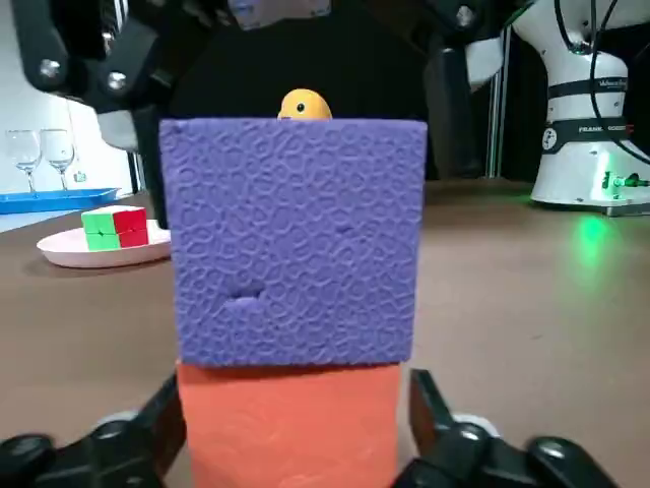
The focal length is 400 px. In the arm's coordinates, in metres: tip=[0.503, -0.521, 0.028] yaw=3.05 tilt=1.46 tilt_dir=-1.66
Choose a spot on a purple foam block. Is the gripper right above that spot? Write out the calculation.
Purple foam block: pixel (295, 238)
Going straight down, the gripper lands at: (310, 439)
Error right in the picture ≈ 0.004 m
Error up in the picture ≈ -0.046 m (measured in the arm's xy plane; from this camera angle, the point appears above the landing spot)
Picture right, in the arm's axes = (cos(yaw), sin(yaw)) = (cos(3.05), sin(3.05)) = (-0.996, 0.091)
Picture up, in the arm's axes = (-sin(yaw), cos(yaw)) = (-0.091, -0.996)
Move = error right × picture right + error up × picture up = 0.004 × (-0.996, 0.091) + (-0.046) × (-0.091, -0.996) = (0.000, 0.046) m
Target = tip + move = (0.503, -0.521) + (0.000, 0.046) = (0.503, -0.475) m
Length of the move = √(0.000² + 0.046²) = 0.046 m
Lined up (within 0.02 m)? 0.046 ≥ 0.02, so no
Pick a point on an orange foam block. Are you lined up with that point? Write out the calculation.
Orange foam block: pixel (290, 426)
Going straight down, the gripper lands at: (310, 439)
Error right in the picture ≈ 0.000 m
Error up in the picture ≈ -0.046 m (measured in the arm's xy plane; from this camera angle, the point appears above the landing spot)
Picture right, in the arm's axes = (cos(yaw), sin(yaw)) = (cos(3.05), sin(3.05)) = (-0.996, 0.091)
Picture up, in the arm's axes = (-sin(yaw), cos(yaw)) = (-0.091, -0.996)
Move = error right × picture right + error up × picture up = 0.000 × (-0.996, 0.091) + (-0.046) × (-0.091, -0.996) = (0.004, 0.046) m
Target = tip + move = (0.503, -0.521) + (0.004, 0.046) = (0.507, -0.475) m
Length of the move = √(0.004² + 0.046²) = 0.046 m
Lined up (within 0.02 m)? 0.046 ≥ 0.02, so no
